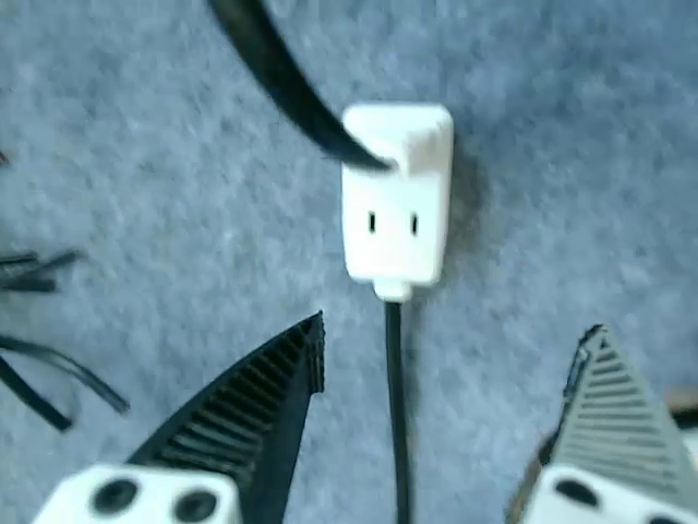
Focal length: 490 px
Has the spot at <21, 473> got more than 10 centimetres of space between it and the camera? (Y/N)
Y
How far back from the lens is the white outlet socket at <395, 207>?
~14 centimetres
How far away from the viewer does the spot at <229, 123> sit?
~15 centimetres
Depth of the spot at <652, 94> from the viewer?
~14 centimetres
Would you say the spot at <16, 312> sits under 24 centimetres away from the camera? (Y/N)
Y
